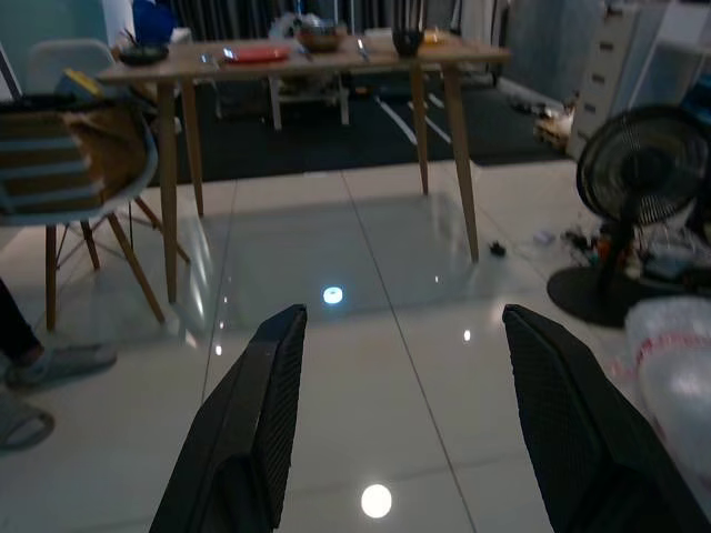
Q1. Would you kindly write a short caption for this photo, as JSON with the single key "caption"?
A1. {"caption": "A low view across a shiny tiled floor towards a table, with a fan on the right"}

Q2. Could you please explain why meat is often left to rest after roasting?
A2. Resting lets the juices settle back through the meat, so less is lost when it is carved.

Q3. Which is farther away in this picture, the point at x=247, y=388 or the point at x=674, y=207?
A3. The point at x=674, y=207, I'd say.

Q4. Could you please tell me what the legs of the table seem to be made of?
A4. The table's legs seem to be made of wood.

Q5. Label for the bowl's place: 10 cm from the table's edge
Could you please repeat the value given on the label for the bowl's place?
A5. The label gives a value of 10 cm.

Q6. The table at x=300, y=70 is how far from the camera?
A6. The depth is 44 in.

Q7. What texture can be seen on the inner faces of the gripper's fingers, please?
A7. Fine parallel ridges

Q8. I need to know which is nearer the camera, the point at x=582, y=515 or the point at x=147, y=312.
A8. Closer: the point at x=582, y=515

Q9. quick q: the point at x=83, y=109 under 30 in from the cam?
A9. no

